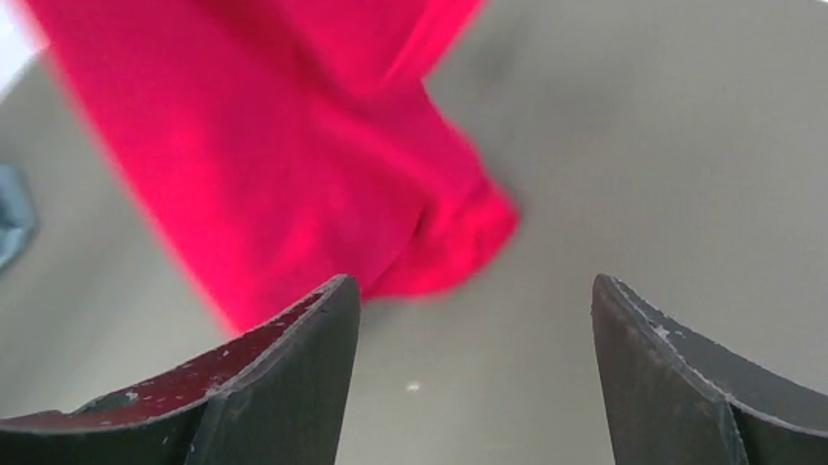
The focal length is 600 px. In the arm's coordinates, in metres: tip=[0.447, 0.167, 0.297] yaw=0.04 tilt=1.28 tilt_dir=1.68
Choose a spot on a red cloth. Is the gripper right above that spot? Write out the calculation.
Red cloth: pixel (311, 147)
Going straight down, the gripper lands at: (575, 395)
Error right in the image ≈ -0.119 m
Error up in the image ≈ 0.115 m
Image right, in the arm's axes = (cos(yaw), sin(yaw)) = (cos(0.04), sin(0.04)) = (0.999, 0.040)
Image up, in the arm's axes = (-sin(yaw), cos(yaw)) = (-0.040, 0.999)
Move = error right × image right + error up × image up = -0.119 × (0.999, 0.040) + 0.115 × (-0.040, 0.999) = (-0.123, 0.110) m
Target = tip + move = (0.447, 0.167) + (-0.123, 0.110) = (0.324, 0.277) m
Length of the move = √((-0.123)² + 0.110²) = 0.165 m
Lined up (within 0.02 m)? 0.165 ≥ 0.02, so no
